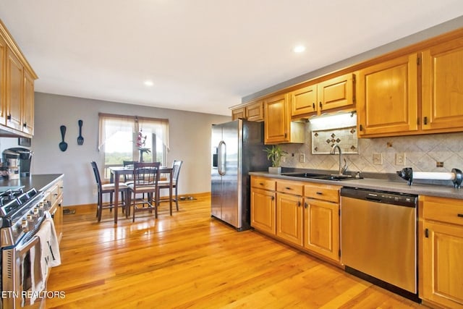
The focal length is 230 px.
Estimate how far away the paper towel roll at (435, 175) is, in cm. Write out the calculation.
Endpoints: (412, 175), (454, 176)
Real span ≈ 34.7 cm
Apparent span = √((454 − 412)² + (176 − 175)²) = 42 px
Depth = focal length × real span / apparent span = 230 × 34.7 / 42 = 190.0 cm
